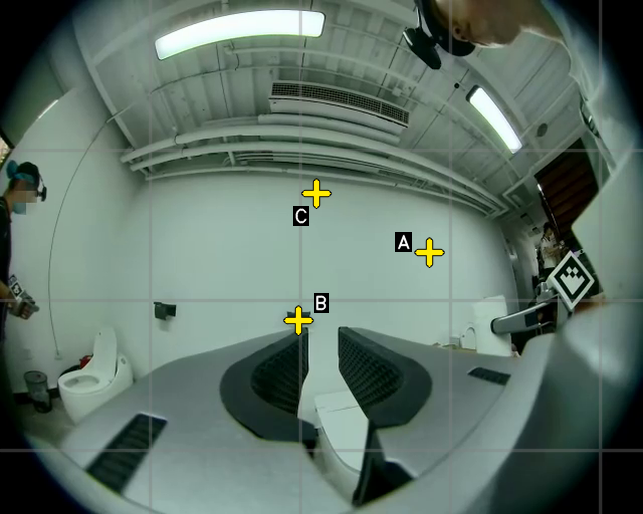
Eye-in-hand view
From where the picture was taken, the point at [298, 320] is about 114 cm away.
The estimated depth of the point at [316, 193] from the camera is 157 cm.
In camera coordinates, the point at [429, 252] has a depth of 163 cm.
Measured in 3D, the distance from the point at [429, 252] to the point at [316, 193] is 151 cm.
